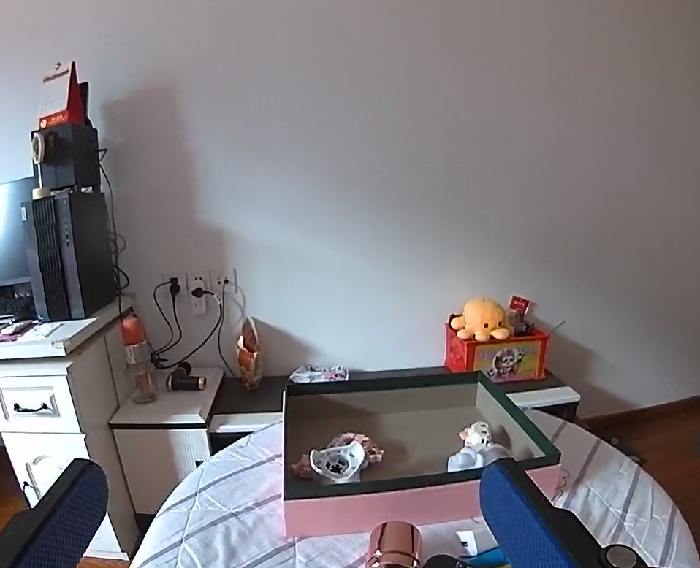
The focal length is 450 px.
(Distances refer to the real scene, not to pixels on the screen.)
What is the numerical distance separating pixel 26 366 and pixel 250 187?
87.8cm

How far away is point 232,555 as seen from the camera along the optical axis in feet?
1.082

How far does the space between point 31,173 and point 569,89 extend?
206.1 centimetres

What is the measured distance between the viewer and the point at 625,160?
1.599 metres

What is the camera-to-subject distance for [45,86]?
105.2 centimetres

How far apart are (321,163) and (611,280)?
4.124 feet

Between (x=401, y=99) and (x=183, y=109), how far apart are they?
0.731 metres

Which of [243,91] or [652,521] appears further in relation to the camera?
[243,91]

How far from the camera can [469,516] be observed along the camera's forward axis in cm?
38.6

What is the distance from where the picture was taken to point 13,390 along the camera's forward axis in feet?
2.917

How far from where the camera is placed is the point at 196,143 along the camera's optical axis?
4.522ft

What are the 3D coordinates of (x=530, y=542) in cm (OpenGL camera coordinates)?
(4.1, -5.3, -7.9)

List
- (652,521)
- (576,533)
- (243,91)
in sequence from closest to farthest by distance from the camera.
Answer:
(576,533), (652,521), (243,91)

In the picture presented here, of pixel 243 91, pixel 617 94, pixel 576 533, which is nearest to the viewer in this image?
pixel 576 533

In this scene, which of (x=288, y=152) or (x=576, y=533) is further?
(x=288, y=152)

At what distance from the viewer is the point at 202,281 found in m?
1.451

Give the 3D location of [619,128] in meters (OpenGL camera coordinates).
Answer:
(1.153, 0.678, -1.576)

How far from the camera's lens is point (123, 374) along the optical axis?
120.5cm

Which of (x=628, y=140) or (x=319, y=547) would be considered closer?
(x=319, y=547)

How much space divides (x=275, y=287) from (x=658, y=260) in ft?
5.477

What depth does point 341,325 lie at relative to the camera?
1.538 metres

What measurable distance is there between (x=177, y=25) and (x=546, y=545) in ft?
5.504

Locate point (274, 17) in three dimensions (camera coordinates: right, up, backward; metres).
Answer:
(-0.227, 0.932, -1.348)
